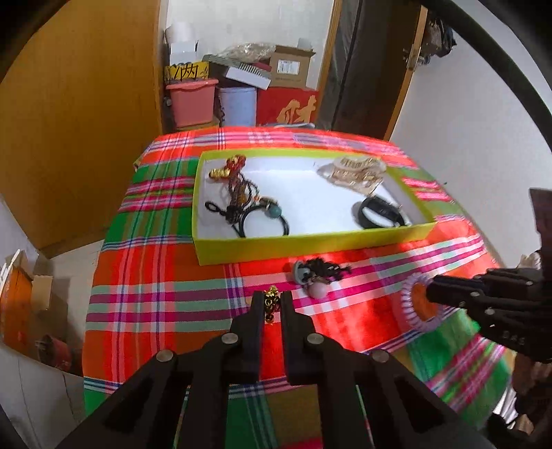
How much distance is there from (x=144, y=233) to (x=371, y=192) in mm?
285

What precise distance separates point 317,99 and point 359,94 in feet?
2.816

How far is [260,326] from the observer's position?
0.088 metres

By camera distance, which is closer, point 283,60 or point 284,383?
point 284,383

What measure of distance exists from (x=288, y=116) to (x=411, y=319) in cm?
121.8

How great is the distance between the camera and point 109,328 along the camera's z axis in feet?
0.398

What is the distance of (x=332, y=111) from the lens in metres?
1.592

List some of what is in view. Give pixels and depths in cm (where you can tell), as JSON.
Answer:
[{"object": "gold chain", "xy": [270, 305]}, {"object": "pink bead", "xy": [318, 289], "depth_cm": 16.2}, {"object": "yellow-green tray", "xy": [311, 242], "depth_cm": 17.7}]

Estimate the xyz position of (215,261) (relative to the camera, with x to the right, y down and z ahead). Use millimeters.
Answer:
(-48, 17, 172)

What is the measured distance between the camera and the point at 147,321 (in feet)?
0.440

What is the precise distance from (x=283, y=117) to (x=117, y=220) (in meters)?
1.126

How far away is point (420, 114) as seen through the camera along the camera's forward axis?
1287mm

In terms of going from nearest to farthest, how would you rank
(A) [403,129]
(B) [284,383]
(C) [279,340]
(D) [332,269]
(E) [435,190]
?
(B) [284,383]
(C) [279,340]
(D) [332,269]
(E) [435,190]
(A) [403,129]

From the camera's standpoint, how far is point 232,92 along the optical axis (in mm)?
774

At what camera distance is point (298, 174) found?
0.281 meters

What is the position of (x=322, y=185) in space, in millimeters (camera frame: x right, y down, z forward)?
(65, -74, 272)

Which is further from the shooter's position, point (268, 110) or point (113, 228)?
point (268, 110)

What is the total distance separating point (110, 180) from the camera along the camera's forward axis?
0.569m
